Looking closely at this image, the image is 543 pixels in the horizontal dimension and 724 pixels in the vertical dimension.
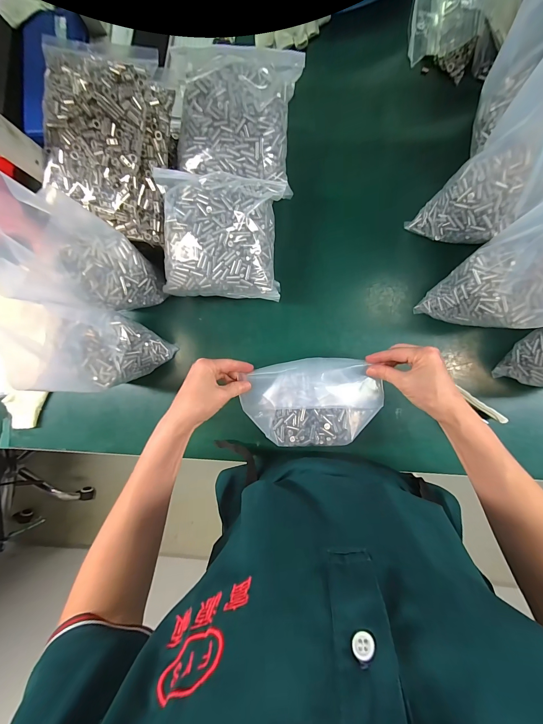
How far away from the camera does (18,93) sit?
50.1cm

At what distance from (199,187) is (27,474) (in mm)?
1445

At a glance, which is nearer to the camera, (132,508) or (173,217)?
(132,508)

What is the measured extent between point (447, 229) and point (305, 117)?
0.307m

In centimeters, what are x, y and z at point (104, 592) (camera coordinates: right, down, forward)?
(-14.9, 20.7, 25.9)

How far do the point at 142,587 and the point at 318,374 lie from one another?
0.307 meters

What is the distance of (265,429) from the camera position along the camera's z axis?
1.305 ft

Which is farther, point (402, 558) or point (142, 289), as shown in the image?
point (142, 289)

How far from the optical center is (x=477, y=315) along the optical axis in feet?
1.323

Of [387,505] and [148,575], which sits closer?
[387,505]

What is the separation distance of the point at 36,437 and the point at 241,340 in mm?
419

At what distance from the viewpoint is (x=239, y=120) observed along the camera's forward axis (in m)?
0.397

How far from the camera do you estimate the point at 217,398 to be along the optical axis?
35.3 centimetres

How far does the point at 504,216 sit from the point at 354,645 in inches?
18.90

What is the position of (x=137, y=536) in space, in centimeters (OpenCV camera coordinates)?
(-13.3, 17.4, 28.7)

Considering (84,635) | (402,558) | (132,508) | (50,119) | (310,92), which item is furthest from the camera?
(310,92)

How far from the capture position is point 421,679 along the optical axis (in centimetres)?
12.5

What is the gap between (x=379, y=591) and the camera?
6.21 inches

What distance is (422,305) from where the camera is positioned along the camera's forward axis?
0.471 meters

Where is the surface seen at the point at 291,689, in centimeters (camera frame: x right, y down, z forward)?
(0.9, 14.3, 12.6)

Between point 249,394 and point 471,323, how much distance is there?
34.5 cm

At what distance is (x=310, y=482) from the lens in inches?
12.00

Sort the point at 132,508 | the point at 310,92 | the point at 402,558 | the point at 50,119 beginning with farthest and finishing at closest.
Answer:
1. the point at 310,92
2. the point at 50,119
3. the point at 132,508
4. the point at 402,558
